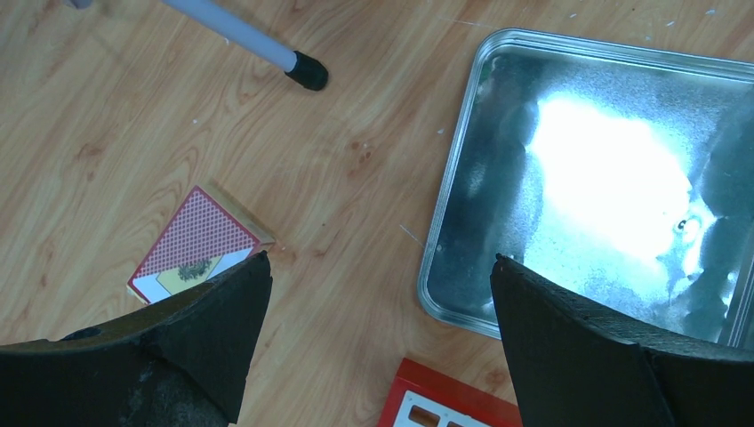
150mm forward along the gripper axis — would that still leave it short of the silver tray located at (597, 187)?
no
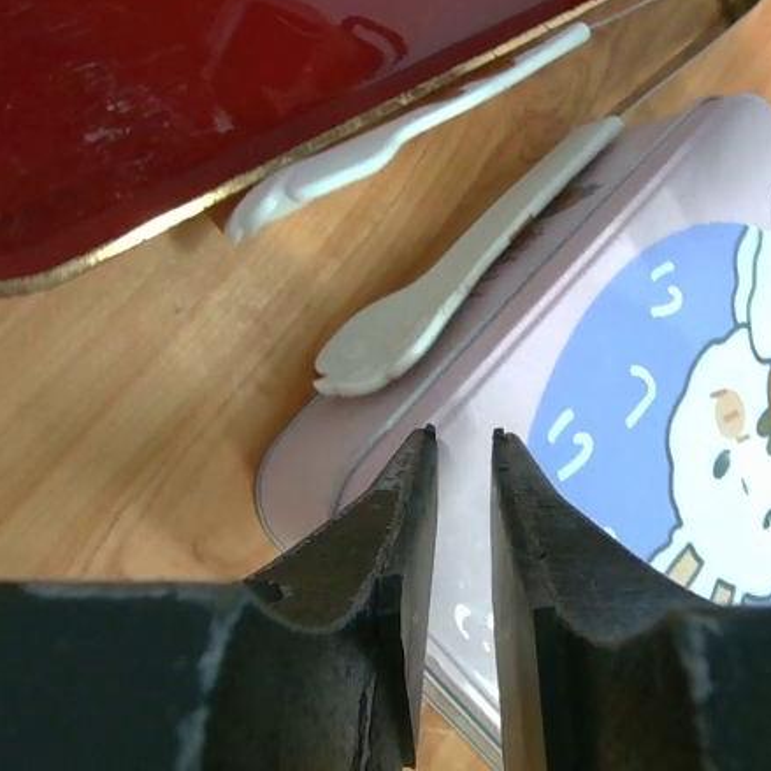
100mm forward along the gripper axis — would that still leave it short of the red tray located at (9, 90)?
no
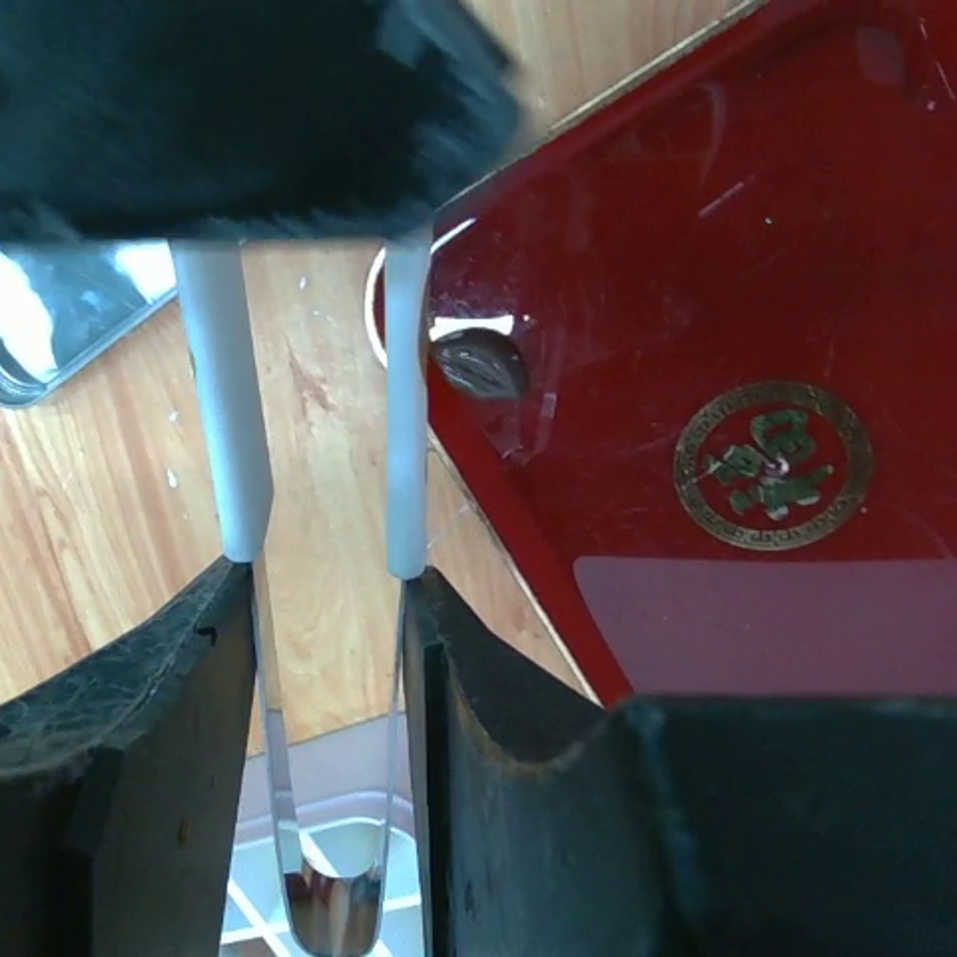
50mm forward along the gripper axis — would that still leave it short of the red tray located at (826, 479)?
yes
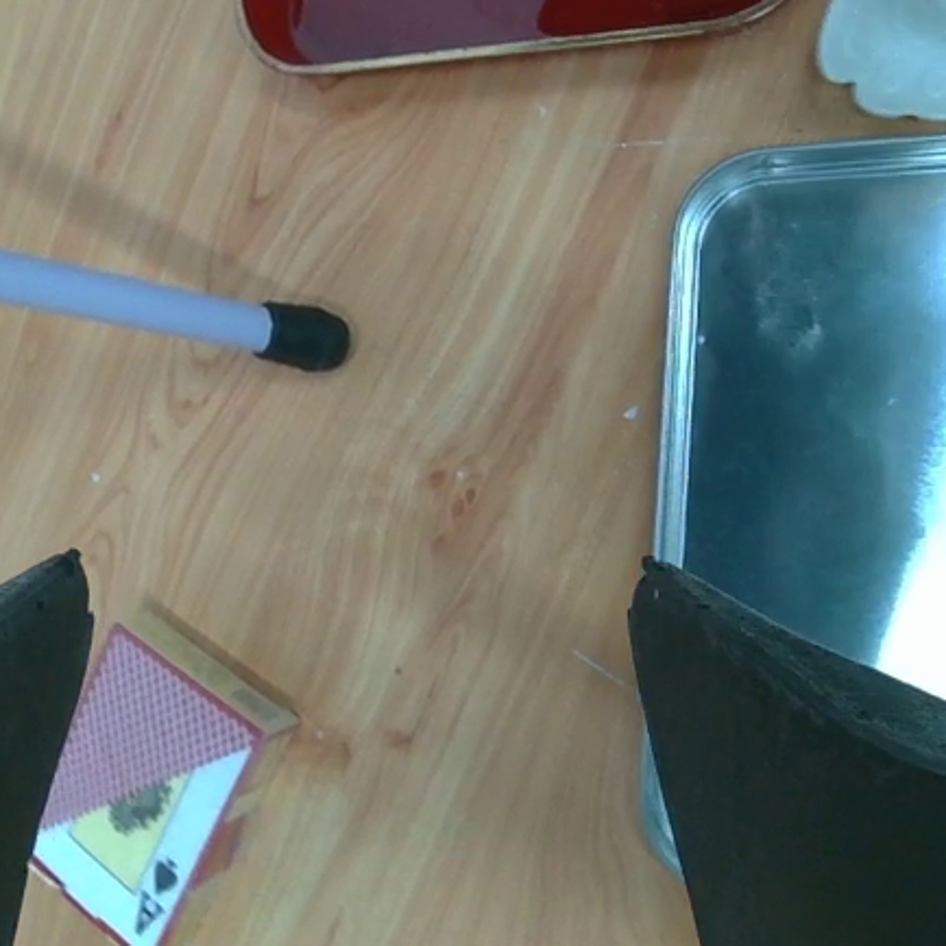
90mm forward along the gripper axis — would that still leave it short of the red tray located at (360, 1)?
yes
